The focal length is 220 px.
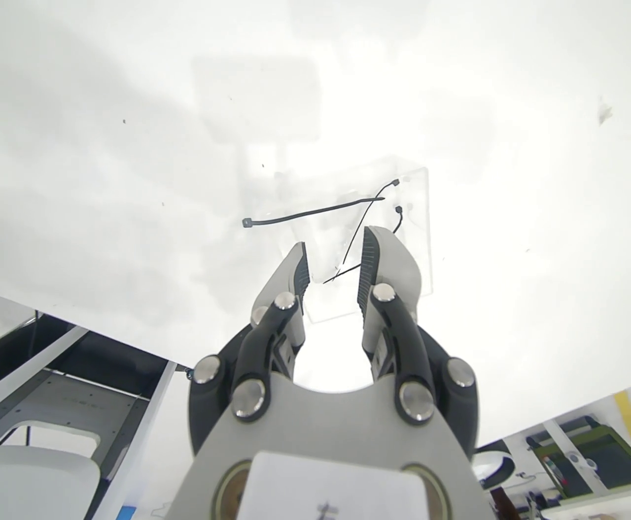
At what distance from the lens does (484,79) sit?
0.430ft

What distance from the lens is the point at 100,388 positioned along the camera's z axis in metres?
0.544

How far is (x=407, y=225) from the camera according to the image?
0.176 meters

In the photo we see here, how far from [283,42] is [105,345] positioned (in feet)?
2.476

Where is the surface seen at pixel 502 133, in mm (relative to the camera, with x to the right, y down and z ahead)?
(113, -73, 147)

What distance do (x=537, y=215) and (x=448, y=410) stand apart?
0.636 feet

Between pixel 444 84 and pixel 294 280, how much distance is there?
143mm

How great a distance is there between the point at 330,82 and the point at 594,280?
1.027 feet

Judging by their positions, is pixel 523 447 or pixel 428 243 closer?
pixel 428 243

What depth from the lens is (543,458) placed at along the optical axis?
2.112 m

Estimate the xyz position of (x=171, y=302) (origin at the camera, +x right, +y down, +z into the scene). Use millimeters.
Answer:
(-146, 53, 197)

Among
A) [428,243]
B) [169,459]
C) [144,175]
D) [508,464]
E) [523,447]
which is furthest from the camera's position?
[523,447]

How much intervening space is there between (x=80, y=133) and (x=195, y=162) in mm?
62

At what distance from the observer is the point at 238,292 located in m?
0.197

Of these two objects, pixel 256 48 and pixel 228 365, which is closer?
pixel 228 365

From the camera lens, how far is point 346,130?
139mm

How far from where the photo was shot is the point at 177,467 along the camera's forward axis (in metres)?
1.890

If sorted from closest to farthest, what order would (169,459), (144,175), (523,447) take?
(144,175) → (169,459) → (523,447)

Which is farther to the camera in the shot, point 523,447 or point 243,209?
point 523,447

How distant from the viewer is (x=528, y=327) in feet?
0.837

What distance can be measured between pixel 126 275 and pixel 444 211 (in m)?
0.260

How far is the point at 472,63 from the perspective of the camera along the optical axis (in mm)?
127

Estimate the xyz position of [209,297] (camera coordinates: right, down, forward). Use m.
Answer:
(-0.112, 0.049, 0.197)
